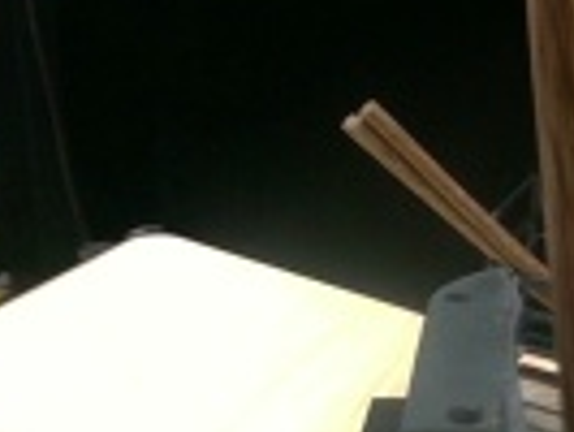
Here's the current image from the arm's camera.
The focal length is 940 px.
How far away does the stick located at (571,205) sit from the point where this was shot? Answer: 7.0 cm
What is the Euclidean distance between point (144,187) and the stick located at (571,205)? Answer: 156.2 cm
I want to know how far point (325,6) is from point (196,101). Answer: 28.9 cm
